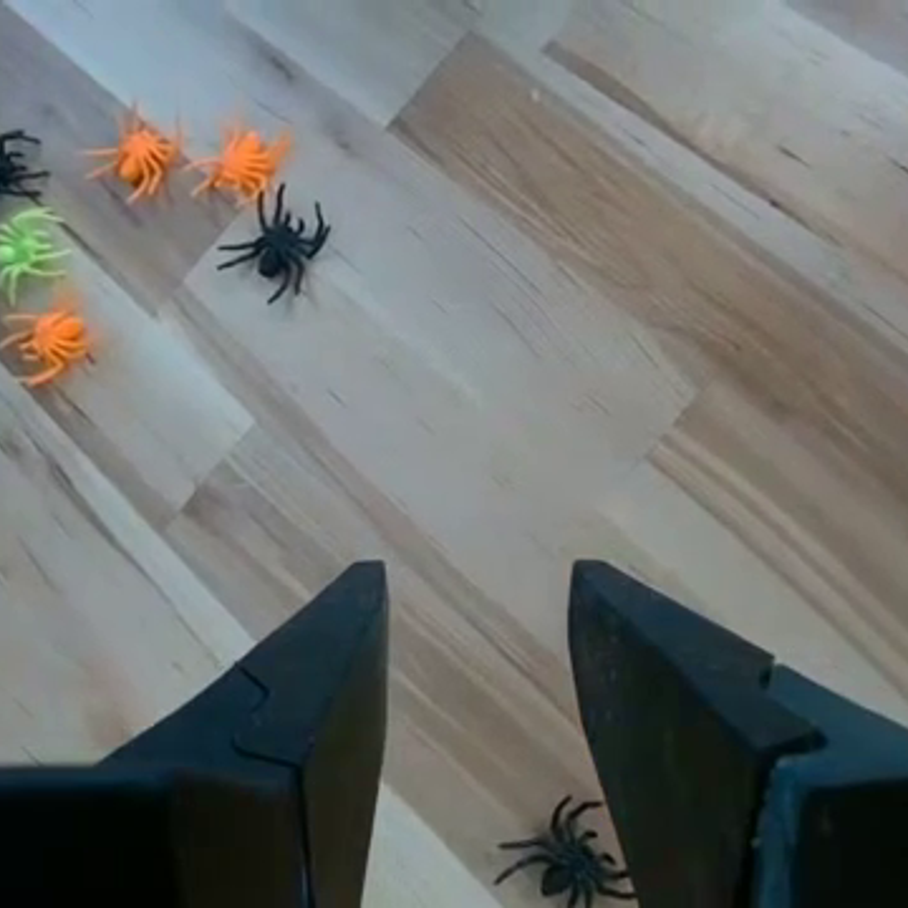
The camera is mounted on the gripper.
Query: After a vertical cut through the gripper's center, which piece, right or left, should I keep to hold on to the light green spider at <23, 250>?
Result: left
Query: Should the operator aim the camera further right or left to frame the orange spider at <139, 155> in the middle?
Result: left
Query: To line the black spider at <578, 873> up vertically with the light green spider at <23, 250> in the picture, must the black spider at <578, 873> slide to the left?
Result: yes
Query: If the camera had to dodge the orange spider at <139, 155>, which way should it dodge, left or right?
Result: right
